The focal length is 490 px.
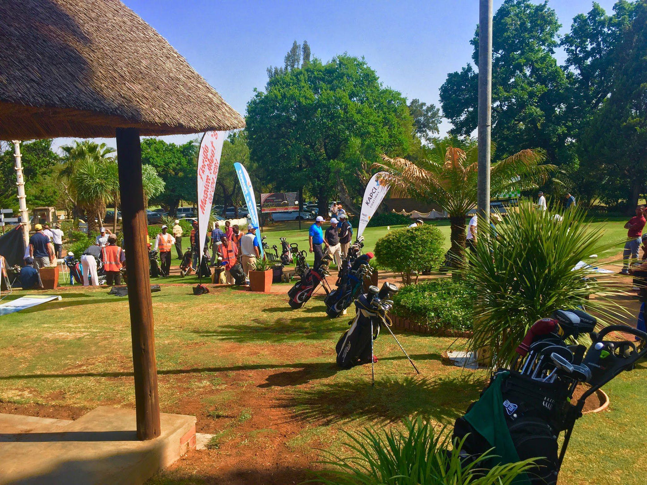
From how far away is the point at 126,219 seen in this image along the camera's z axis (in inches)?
171

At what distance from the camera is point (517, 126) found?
38062 mm

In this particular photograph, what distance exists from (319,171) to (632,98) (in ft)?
80.8

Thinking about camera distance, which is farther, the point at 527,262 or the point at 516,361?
the point at 527,262

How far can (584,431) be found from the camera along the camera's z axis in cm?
468

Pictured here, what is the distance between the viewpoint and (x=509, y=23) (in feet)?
127

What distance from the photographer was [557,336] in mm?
3389

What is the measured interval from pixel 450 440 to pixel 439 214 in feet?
128

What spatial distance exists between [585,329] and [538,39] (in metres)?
42.7

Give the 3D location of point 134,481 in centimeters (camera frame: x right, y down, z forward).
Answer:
(-150, 190, 388)

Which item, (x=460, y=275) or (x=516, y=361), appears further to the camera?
(x=460, y=275)

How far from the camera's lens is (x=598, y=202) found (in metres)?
34.4

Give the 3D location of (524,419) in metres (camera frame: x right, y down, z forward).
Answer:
(1.22, 1.07, 2.97)

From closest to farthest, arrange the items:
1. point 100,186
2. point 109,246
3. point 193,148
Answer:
point 109,246 → point 100,186 → point 193,148

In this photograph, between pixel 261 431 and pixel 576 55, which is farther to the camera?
pixel 576 55

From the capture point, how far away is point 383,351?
738cm

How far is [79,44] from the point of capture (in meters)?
4.62

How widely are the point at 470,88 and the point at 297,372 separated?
40.0m

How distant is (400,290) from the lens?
9.43 metres

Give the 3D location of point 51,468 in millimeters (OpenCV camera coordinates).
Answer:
(-2163, 1801, 3891)

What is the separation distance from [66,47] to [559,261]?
5174mm

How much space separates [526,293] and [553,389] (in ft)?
7.18

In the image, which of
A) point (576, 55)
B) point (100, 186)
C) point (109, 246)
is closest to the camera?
point (109, 246)
